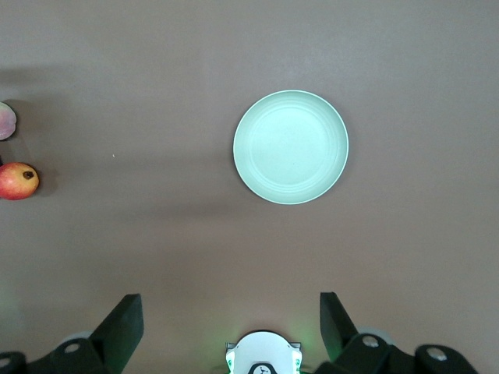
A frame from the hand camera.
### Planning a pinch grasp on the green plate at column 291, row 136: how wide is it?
Around 225 mm

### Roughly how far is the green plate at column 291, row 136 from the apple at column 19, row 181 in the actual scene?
Around 548 mm

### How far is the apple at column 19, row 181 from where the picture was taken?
Around 594 mm

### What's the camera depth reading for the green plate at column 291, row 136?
Around 601 mm

